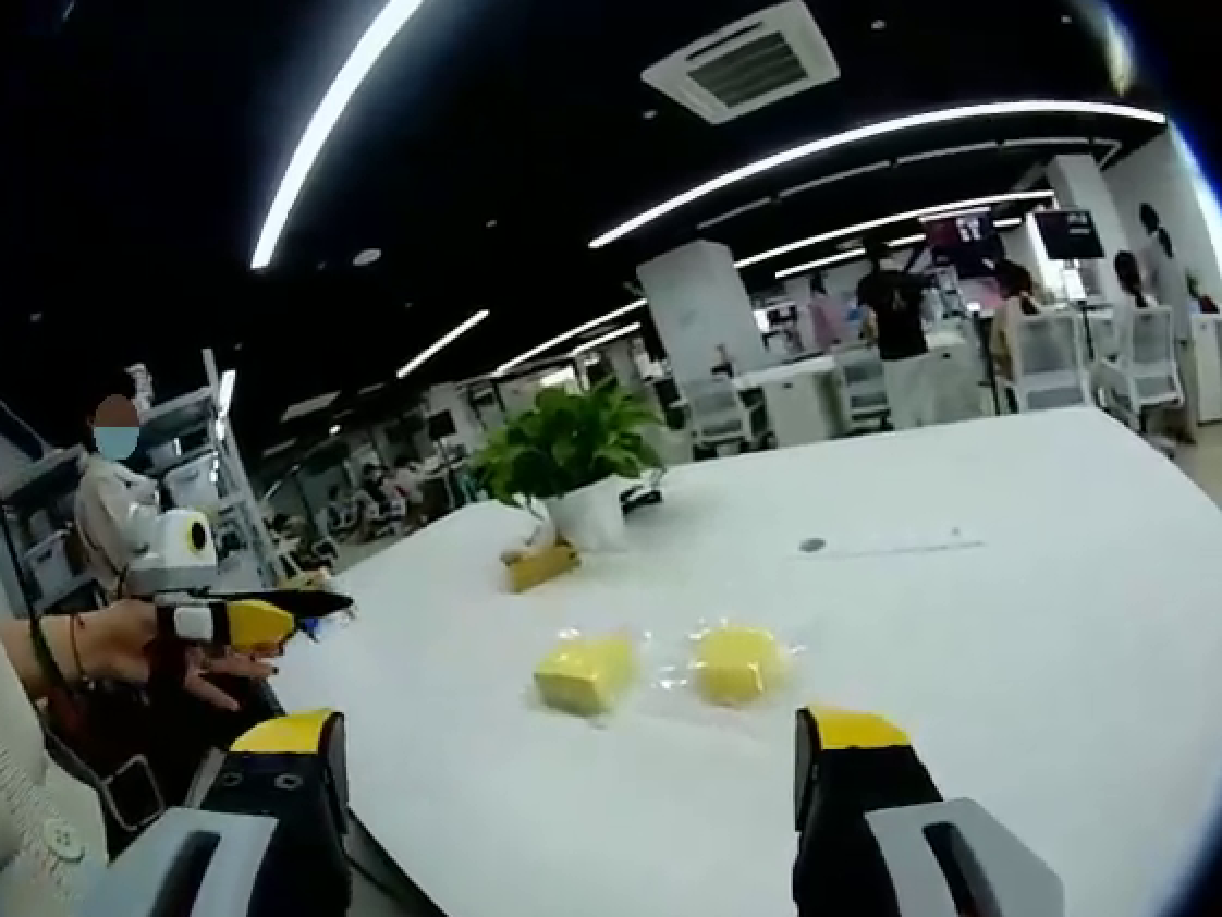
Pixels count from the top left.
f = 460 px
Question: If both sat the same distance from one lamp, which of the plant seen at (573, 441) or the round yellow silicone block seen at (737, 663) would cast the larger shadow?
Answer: the plant

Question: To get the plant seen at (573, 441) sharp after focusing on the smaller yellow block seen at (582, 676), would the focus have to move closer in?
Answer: no

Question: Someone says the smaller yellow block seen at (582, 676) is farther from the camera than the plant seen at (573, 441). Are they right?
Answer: no

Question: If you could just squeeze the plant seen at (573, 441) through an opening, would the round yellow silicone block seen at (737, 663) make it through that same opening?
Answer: yes

